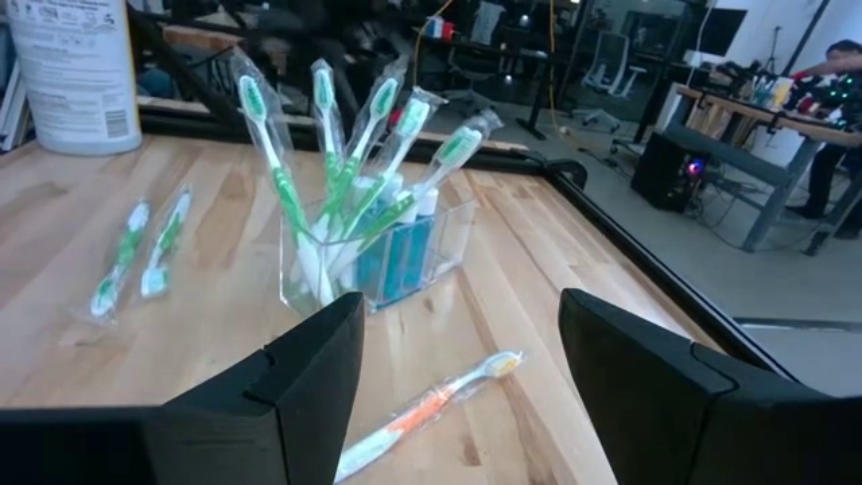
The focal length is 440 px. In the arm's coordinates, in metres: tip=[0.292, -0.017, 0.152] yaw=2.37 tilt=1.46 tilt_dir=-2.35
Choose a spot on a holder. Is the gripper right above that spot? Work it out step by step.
Holder: pixel (407, 259)
Where the gripper would land: below the picture
Gap right in the picture ≈ -0.012 m
Gap up in the picture ≈ 0.224 m
Picture right, in the arm's axes = (cos(yaw), sin(yaw)) = (cos(2.37), sin(2.37)) = (-0.717, 0.697)
Picture up, in the arm's axes = (-sin(yaw), cos(yaw)) = (-0.697, -0.717)
Move = gap right * picture right + gap up * picture up = -0.012 * (-0.717, 0.697) + 0.224 * (-0.697, -0.717) = (-0.148, -0.169) m
Goal = tip + move = (0.292, -0.017) + (-0.148, -0.169) = (0.144, -0.186) m
Length of the move = sqrt((-0.148)^2 + (-0.169)^2) = 0.225 m
Lined up (within 0.02 m)? 0.225 >= 0.02, so no
